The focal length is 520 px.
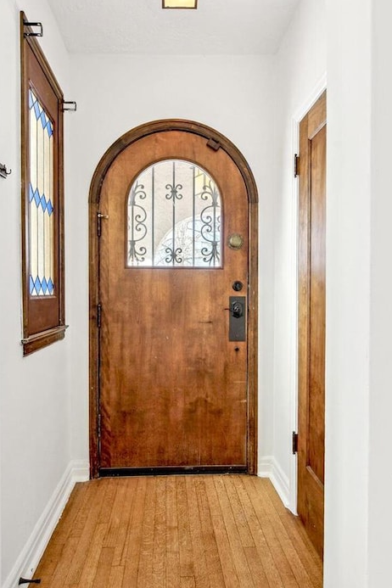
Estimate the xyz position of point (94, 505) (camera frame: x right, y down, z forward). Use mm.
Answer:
(-525, 1092, 2657)

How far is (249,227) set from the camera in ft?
10.2

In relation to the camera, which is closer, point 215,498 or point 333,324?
point 333,324

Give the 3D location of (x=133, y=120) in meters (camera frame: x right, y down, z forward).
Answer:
(-0.37, -1.01, 3.06)

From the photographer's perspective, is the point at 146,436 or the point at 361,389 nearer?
the point at 361,389

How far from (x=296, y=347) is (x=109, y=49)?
6.47 ft

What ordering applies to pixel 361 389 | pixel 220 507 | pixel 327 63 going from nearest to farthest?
pixel 361 389 → pixel 327 63 → pixel 220 507

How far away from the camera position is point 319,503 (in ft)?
7.10

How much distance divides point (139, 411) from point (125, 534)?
0.82 metres

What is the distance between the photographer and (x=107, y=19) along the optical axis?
2662 millimetres

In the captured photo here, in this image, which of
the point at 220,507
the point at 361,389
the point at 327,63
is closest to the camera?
the point at 361,389

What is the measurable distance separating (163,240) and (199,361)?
750 mm

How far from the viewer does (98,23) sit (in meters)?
2.70

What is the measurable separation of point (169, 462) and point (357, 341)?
217cm

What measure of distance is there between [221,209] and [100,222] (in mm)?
717

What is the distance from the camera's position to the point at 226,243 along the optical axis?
3.10m

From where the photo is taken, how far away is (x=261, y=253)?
3.12 meters

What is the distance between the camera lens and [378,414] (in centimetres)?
111

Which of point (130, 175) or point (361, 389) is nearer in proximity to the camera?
point (361, 389)

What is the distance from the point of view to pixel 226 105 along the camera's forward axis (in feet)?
10.2

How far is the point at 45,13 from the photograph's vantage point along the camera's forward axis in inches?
95.9

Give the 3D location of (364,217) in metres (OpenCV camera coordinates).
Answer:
(0.36, -0.16, 1.14)

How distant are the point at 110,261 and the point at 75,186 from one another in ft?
1.59
